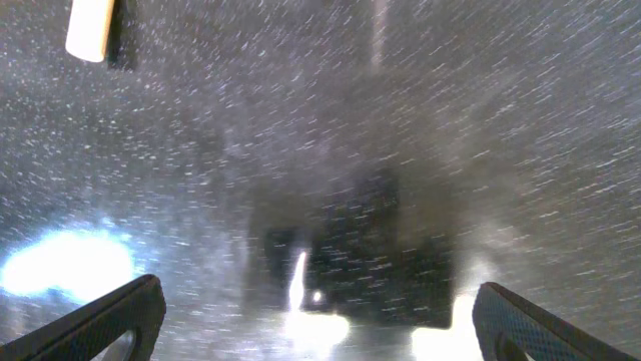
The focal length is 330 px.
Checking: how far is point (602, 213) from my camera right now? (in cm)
approximately 13.2 cm
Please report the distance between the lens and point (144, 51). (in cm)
approximately 16.0 cm
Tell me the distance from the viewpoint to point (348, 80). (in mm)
approximately 147 mm
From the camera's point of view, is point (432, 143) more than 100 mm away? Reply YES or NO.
YES
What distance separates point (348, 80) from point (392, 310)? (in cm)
approximately 10.2 cm
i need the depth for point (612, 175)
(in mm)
approximately 132 mm
